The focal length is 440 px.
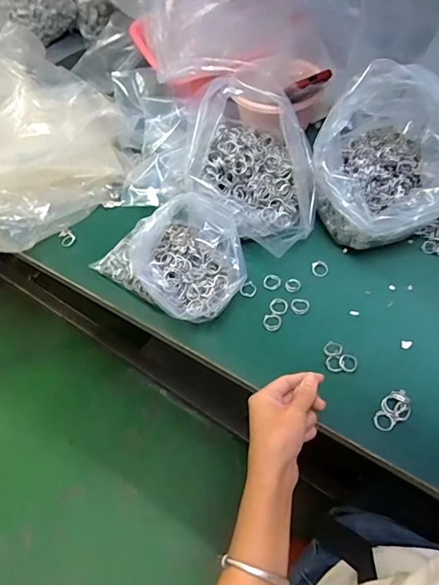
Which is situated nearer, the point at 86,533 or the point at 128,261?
the point at 128,261

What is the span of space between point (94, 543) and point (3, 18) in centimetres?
120.1

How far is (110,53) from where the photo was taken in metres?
0.955

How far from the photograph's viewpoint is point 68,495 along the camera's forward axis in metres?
1.118

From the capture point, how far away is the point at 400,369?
1.603 ft

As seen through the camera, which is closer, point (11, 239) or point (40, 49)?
point (11, 239)

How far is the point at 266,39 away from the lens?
2.641ft

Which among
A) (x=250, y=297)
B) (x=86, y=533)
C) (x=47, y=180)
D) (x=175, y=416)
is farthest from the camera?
(x=175, y=416)

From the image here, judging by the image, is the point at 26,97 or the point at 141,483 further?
the point at 141,483

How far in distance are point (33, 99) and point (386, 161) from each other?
2.091 ft

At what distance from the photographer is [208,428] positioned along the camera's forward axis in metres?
1.205

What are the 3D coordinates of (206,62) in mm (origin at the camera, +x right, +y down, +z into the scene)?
(-19, -354, 702)

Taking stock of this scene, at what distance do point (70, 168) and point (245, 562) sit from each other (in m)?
0.582

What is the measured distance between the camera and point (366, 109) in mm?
583

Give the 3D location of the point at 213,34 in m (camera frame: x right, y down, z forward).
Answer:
(-0.010, -0.449, 0.798)

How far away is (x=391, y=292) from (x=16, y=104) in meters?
0.737

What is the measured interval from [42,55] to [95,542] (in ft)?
3.571

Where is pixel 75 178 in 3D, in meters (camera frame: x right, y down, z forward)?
(-0.216, -0.170, 0.681)

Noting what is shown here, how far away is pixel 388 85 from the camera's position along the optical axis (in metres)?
0.549

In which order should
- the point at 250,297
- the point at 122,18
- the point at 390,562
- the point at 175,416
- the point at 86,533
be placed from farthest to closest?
the point at 175,416 > the point at 86,533 > the point at 122,18 > the point at 250,297 > the point at 390,562

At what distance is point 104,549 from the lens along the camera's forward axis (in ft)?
3.485

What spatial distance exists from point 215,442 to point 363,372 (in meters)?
0.783

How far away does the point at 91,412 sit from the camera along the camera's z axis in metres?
1.238
